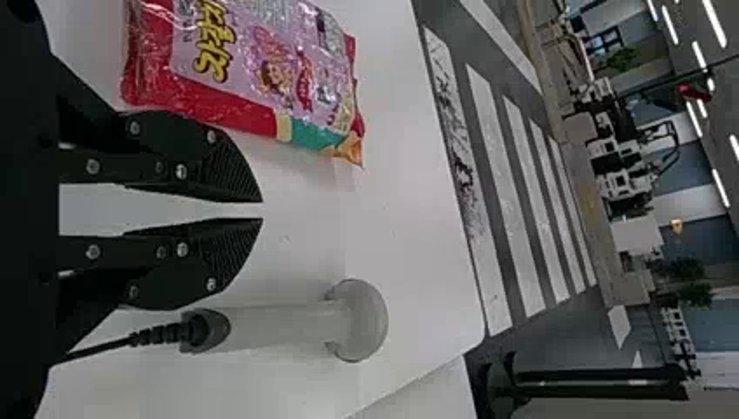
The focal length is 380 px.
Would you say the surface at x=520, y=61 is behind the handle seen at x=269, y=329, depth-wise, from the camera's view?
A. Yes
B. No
A
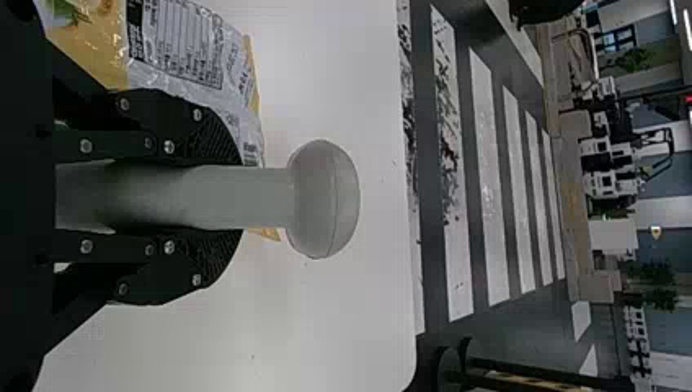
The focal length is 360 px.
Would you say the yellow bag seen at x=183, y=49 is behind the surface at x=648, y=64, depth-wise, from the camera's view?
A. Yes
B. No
B
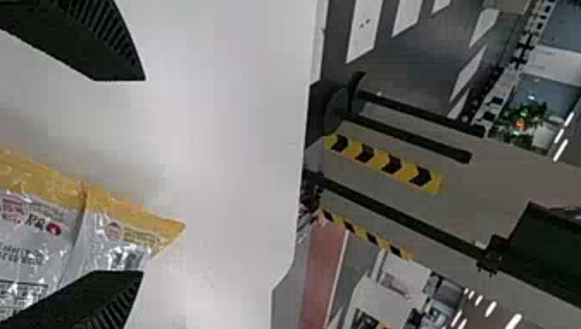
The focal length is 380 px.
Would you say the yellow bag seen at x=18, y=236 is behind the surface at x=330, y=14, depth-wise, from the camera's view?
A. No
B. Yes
A
